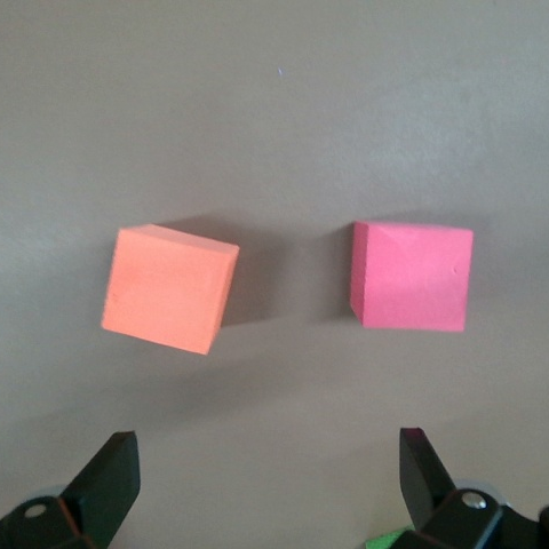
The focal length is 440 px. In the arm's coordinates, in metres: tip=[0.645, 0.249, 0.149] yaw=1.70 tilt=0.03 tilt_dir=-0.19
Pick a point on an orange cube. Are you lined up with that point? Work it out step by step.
Orange cube: pixel (170, 275)
Spot straight below the gripper: (283, 330)
Gap right in the picture ~ -0.060 m
Gap up in the picture ~ 0.048 m
Picture right, in the arm's axes = (cos(yaw), sin(yaw)) = (cos(1.70), sin(1.70)) = (-0.129, 0.992)
Picture up, in the arm's axes = (-sin(yaw), cos(yaw)) = (-0.992, -0.129)
Move = gap right * picture right + gap up * picture up = -0.060 * (-0.129, 0.992) + 0.048 * (-0.992, -0.129) = (-0.040, -0.066) m
New position = tip + move = (0.645, 0.249) + (-0.040, -0.066) = (0.605, 0.183) m
Length of the move = sqrt((-0.040)**2 + (-0.066)**2) = 0.077 m
Lined up (within 0.02 m)? 0.077 >= 0.02, so no
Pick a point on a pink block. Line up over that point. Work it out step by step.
Pink block: pixel (408, 268)
Spot straight below the gripper: (283, 330)
Gap right in the picture ~ 0.073 m
Gap up in the picture ~ 0.051 m
Picture right, in the arm's axes = (cos(yaw), sin(yaw)) = (cos(1.70), sin(1.70)) = (-0.129, 0.992)
Picture up, in the arm's axes = (-sin(yaw), cos(yaw)) = (-0.992, -0.129)
Move = gap right * picture right + gap up * picture up = 0.073 * (-0.129, 0.992) + 0.051 * (-0.992, -0.129) = (-0.060, 0.066) m
New position = tip + move = (0.645, 0.249) + (-0.060, 0.066) = (0.585, 0.315) m
Length of the move = sqrt((-0.060)**2 + 0.066**2) = 0.089 m
Lined up to begin with (within 0.02 m)? 0.089 >= 0.02, so no
